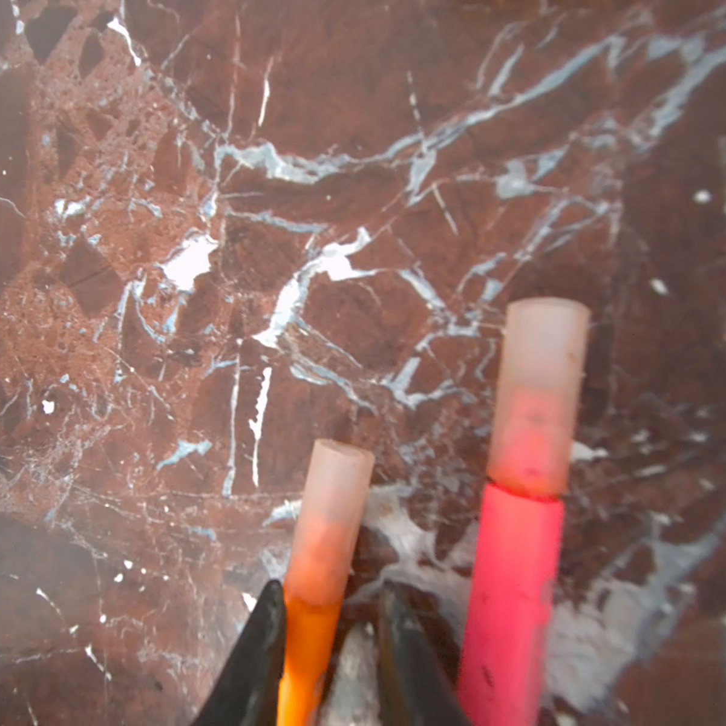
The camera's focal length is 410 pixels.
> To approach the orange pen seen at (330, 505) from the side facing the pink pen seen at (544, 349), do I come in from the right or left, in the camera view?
right
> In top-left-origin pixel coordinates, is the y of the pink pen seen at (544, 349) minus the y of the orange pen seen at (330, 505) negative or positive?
negative
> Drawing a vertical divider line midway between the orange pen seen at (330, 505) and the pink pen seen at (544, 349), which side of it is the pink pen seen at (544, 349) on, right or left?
right
